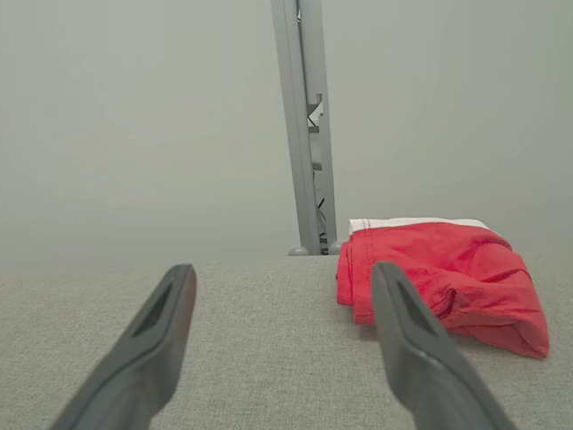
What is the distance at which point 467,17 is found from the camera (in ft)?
2.050

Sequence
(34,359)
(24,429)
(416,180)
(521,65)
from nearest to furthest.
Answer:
(24,429)
(34,359)
(521,65)
(416,180)

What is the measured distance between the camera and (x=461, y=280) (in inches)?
11.19

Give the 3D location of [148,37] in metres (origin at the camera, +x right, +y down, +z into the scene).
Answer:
(-0.215, -0.276, 0.687)

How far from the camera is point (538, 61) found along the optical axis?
0.631 m

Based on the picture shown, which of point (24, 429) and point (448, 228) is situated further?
point (448, 228)

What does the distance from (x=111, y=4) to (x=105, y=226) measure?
38.0 centimetres

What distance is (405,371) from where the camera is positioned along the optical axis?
0.260ft

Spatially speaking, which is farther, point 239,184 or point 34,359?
point 239,184

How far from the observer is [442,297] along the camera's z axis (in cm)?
28.8

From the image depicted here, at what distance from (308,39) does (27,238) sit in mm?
653

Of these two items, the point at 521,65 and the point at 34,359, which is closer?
the point at 34,359

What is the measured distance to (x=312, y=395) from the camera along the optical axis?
267mm

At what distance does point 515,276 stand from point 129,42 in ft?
2.111

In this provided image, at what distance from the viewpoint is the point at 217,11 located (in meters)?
0.663

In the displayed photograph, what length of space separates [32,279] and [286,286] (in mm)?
311

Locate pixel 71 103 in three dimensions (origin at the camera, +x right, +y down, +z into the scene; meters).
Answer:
(-0.366, -0.189, 0.738)

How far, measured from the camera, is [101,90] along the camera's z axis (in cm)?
72.4

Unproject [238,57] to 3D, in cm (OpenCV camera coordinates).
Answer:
(-7.5, -24.1, 68.2)

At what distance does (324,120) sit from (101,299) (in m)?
0.445

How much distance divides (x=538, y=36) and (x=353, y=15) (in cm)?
26.0

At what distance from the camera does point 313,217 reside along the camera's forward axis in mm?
769

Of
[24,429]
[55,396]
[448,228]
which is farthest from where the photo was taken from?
[448,228]
